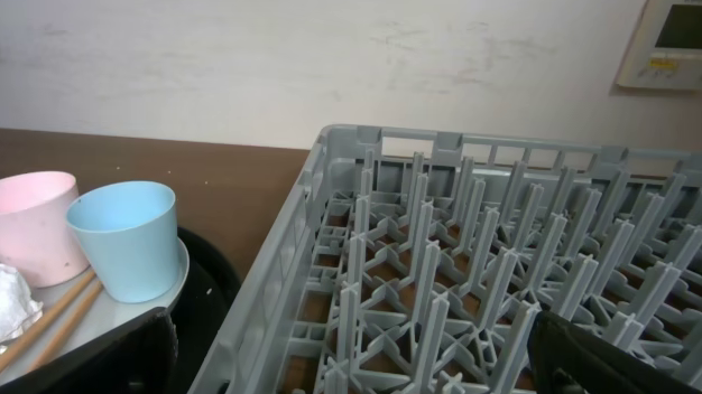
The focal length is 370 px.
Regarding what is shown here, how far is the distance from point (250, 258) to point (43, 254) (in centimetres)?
17.3

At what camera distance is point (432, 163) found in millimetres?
450

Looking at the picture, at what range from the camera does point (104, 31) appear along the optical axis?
568 mm

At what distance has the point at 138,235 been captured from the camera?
26.5 cm

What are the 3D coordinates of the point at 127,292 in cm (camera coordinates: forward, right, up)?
(29.7, -18.5, -7.9)

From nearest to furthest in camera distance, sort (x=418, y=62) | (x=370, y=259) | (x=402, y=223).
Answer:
(x=370, y=259)
(x=402, y=223)
(x=418, y=62)

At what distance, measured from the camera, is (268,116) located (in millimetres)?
617

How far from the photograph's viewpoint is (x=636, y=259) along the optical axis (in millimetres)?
391

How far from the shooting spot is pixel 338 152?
448 mm

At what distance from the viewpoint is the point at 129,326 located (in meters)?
0.077

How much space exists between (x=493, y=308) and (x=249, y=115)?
0.496 metres

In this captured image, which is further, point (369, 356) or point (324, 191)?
point (324, 191)

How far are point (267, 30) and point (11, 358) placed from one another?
0.486 m

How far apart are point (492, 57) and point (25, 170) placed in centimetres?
71.1

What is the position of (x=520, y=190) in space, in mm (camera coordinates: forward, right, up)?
(444, 207, 8)

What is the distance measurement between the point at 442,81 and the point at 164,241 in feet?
1.494

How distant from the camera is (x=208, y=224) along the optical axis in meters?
0.427

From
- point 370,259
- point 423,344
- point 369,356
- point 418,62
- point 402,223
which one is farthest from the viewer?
point 418,62

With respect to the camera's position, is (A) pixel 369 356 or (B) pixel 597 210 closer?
(A) pixel 369 356

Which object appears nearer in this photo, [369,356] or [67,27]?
[369,356]

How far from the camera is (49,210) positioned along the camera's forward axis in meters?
0.283

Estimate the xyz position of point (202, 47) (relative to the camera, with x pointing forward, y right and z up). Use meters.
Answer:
(0.569, -0.236, 0.237)

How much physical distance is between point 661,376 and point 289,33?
579mm
